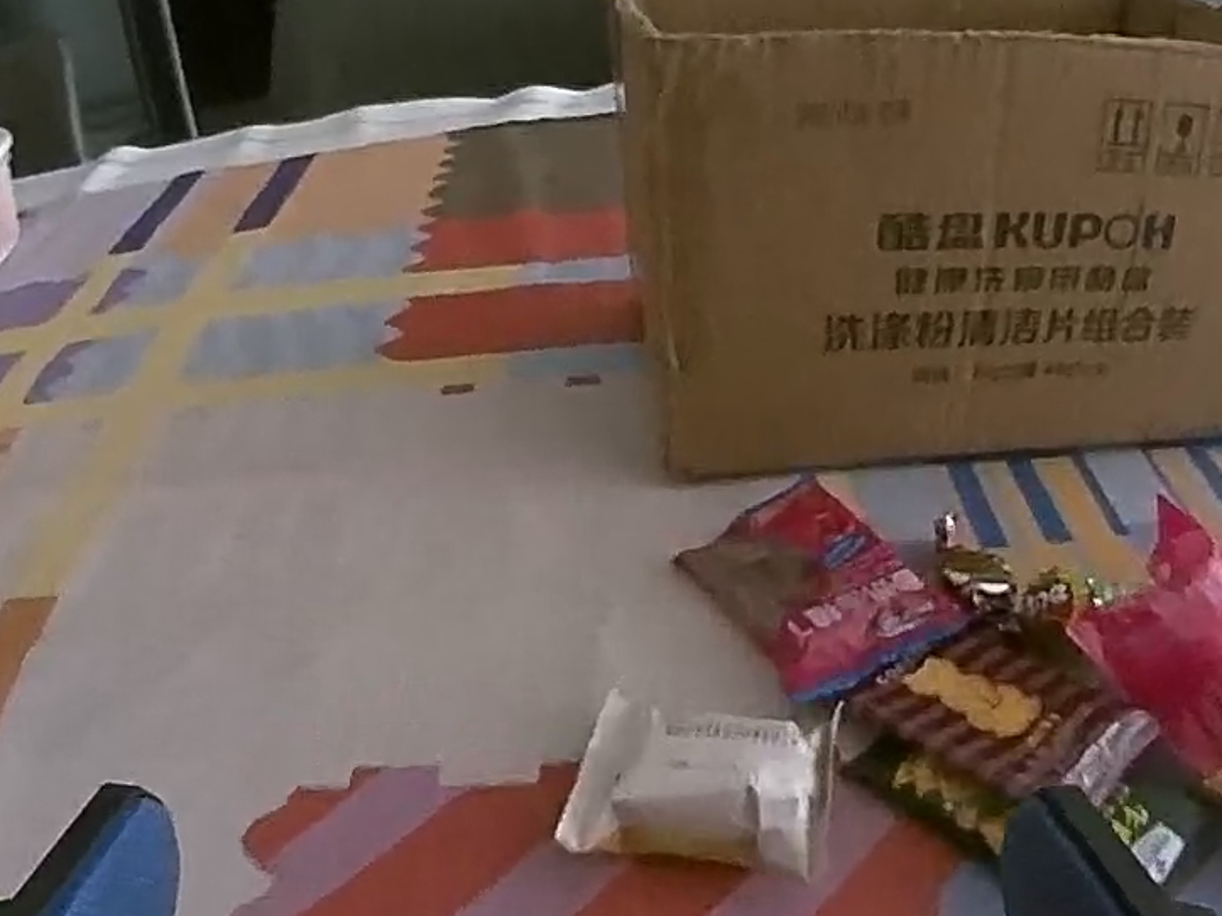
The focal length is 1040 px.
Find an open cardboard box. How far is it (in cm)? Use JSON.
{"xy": [969, 230], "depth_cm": 28.8}
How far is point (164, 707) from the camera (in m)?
0.291
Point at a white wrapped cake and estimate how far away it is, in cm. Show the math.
Pixel: (700, 781)
Edge pixels: (683, 859), (707, 714)
Size in the image = √((707 - 683)² + (859 - 714)²) = 147 px
True size ≈ 3.5 cm
Distance from the camera = focal length × true size / size in the image = 1040 × 3.5 / 147 = 24.8 cm
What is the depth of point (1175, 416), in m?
0.332
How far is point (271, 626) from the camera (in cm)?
31.6
